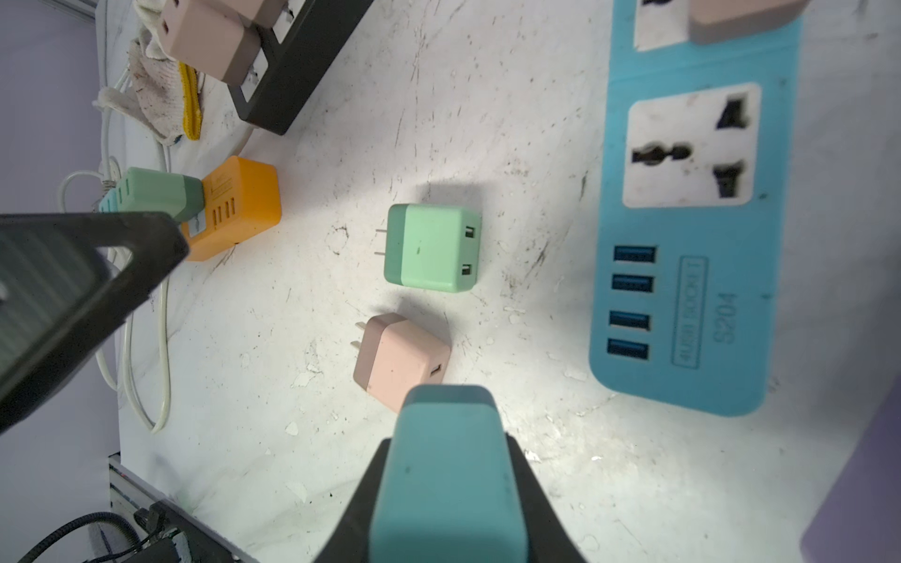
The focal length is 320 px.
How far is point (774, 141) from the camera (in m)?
0.09
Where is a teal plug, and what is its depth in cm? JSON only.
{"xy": [448, 423], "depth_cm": 7.3}
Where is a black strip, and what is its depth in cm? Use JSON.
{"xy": [293, 72], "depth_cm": 22.5}
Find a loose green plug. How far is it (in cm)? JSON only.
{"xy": [431, 254], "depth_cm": 15.9}
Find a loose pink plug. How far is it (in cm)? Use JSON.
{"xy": [399, 360], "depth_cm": 16.9}
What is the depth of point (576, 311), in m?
0.15
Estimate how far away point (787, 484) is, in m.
0.11
